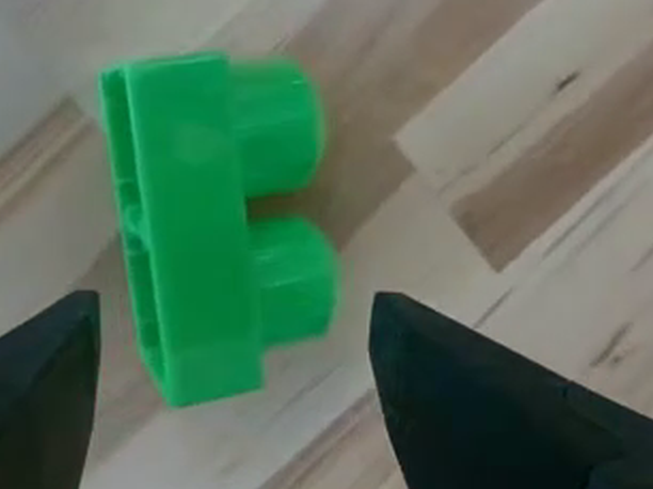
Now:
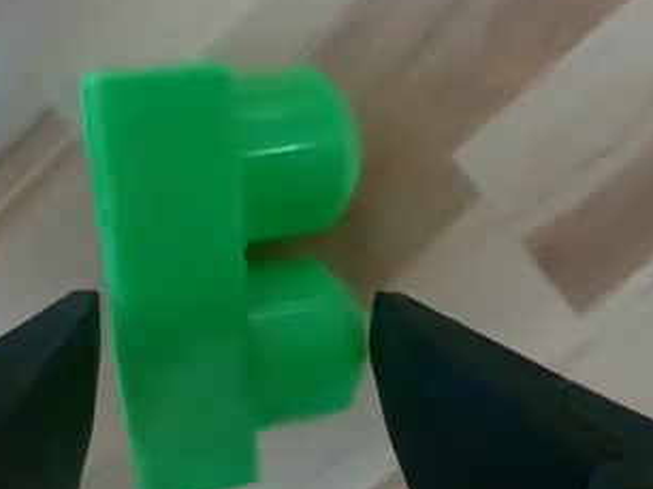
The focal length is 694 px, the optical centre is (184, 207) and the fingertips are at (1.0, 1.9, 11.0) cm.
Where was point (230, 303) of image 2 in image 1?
[237, 251]
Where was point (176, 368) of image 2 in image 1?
[195, 304]
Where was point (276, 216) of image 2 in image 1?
[269, 176]
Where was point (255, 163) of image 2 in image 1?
[248, 134]
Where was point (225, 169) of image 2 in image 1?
[227, 139]
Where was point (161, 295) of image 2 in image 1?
[182, 245]
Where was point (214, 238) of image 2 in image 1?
[221, 196]
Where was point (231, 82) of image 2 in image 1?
[228, 68]
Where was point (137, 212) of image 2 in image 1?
[163, 175]
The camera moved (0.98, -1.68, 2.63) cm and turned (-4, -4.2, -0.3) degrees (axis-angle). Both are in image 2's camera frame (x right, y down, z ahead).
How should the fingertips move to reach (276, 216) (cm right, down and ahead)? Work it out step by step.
Match in image 1: (269, 176)
Lens distortion: small
Corrected for the turn = (269, 176) rotated by (4, 4.2, 0.3) degrees = (322, 127)
Disparity in y = 127 − 216 = -89 px
Pixels from centre = 127 − 207 = -80 px
Depth = (focal length × move down − pixels from centre × move ahead) / disparity = (694 × (-1.68) − (-80) × 2.63) / (-89) = (-1165.92 − (-210.4)) / (-89) = -955.52 / (-89) = 10.7 cm
Right of the camera = (x − centre x) × depth / focal length = (276 − 184) × 10.7 / 694 = 1.4 cm
Down from the camera = (y − centre y) × depth / focal length = (216 − 207) × 10.7 / 694 = 0.1 cm
Offset = (right, down, depth) − fingertips = (1.4, 0.1, 10.7) − (1.0, 1.9, 11.0) = (0.4, -1.8, -0.3) cm
If I closed now, would that point be between the fingertips? maybe
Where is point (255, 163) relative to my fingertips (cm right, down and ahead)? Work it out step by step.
Match in image 1: (248, 134)
Lens distortion: small
Corrected for the turn = (248, 134) rotated by (4, 4.2, 0.3) degrees = (301, 84)
Disparity in y = 84 − 163 = -79 px
Pixels from centre = 84 − 207 = -123 px
Depth = (focal length × move down − pixels from centre × move ahead) / disparity = (694 × (-1.68) − (-123) × 2.63) / (-79) = (-1165.92 − (-323.49)) / (-79) = -842.43 / (-79) = 10.7 cm
Right of the camera = (x − centre x) × depth / focal length = (255 − 184) × 10.7 / 694 = 1.1 cm
Down from the camera = (y − centre y) × depth / focal length = (163 − 207) × 10.7 / 694 = -0.7 cm
Offset = (right, down, depth) − fingertips = (1.1, -0.7, 10.7) − (1.0, 1.9, 11.0) = (0.1, -2.6, -0.3) cm
If I closed now, would that point be between the fingertips? no
